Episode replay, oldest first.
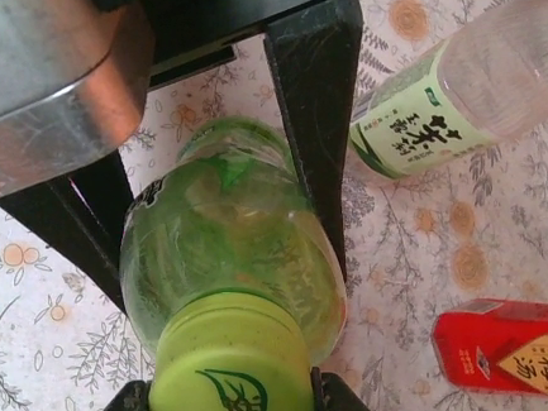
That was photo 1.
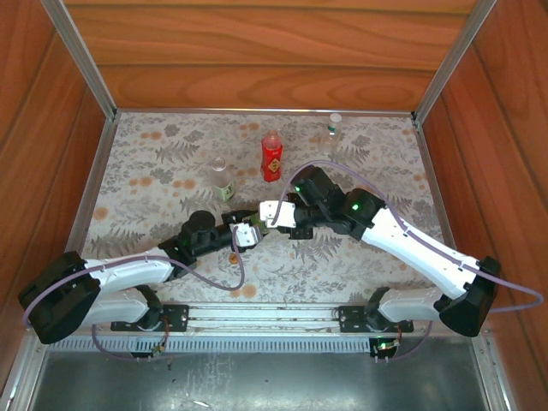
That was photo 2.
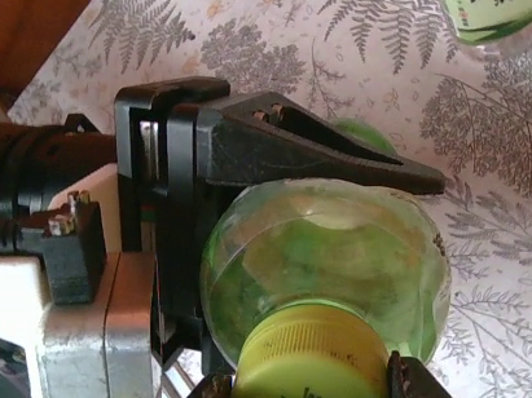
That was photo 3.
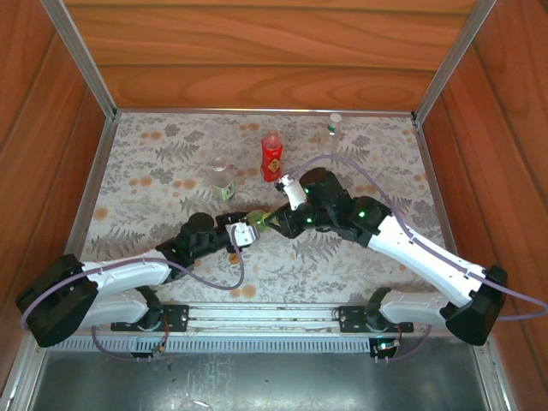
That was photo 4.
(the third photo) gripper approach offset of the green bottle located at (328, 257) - 1.2 in.
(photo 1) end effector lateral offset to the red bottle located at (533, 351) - 7.4 in right.
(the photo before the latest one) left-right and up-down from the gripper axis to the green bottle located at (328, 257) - 0.2 in right, 0.5 in up.
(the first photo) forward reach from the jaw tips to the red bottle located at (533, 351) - 6.3 in.
